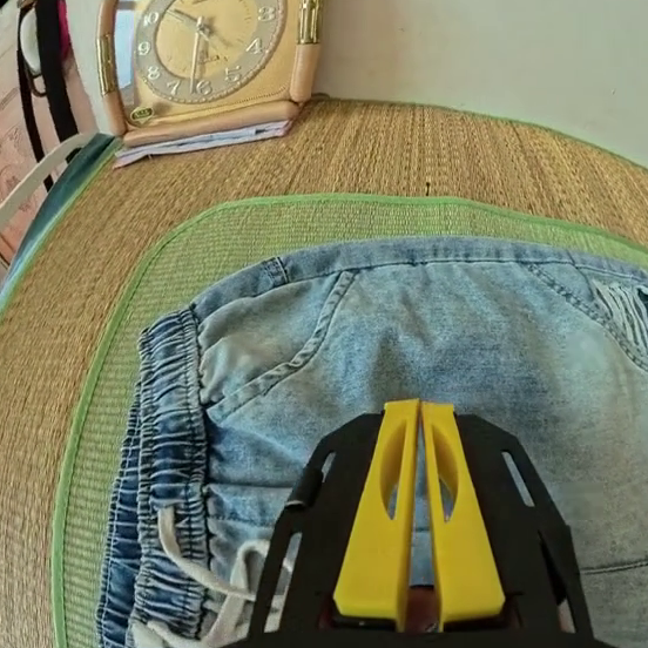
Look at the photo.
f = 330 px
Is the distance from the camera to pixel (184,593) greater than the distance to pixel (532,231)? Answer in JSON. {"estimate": false}
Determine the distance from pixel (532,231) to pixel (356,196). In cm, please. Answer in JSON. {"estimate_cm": 18.6}
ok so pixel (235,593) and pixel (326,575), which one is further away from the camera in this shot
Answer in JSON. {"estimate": "pixel (235,593)"}
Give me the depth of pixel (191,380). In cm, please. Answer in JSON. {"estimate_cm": 21.2}
